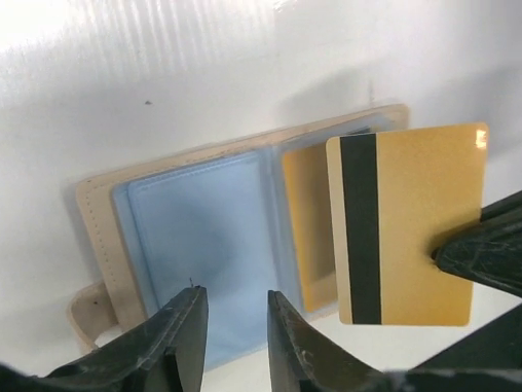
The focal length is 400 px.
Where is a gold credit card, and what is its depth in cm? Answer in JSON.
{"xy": [406, 187], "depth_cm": 14.7}
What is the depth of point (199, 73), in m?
0.153
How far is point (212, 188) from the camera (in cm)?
16.8
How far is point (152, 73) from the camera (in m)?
0.146
